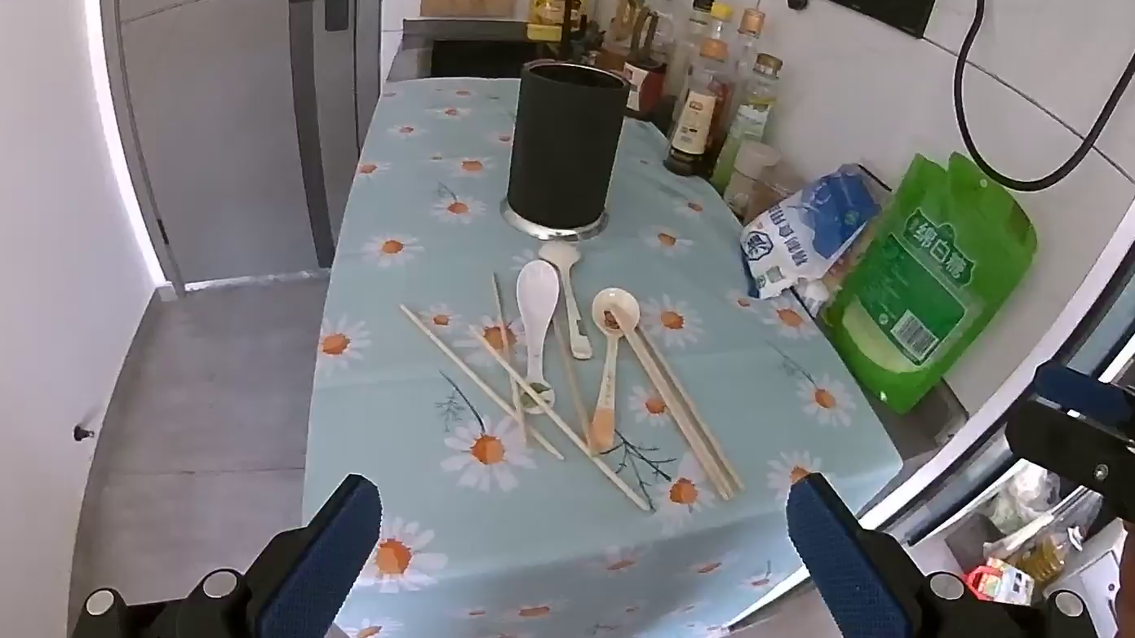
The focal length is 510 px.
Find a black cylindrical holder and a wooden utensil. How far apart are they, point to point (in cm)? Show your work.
Black cylindrical holder: at (570, 105), depth: about 42.1 cm
Wooden utensil: at (407, 312), depth: about 40.4 cm
Gap across the image: about 23.2 cm
Depth gap = 42.1 - 40.4 = 1.7 cm
Total distance = sqrt(gap across the image^2 + depth gap^2) = sqrt(23.2^2 + 1.7^2) = 23.3 cm
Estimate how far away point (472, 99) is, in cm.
78.8
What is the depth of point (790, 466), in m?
0.36
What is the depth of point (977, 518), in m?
1.37
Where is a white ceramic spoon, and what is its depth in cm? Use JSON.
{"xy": [538, 282], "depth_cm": 42.7}
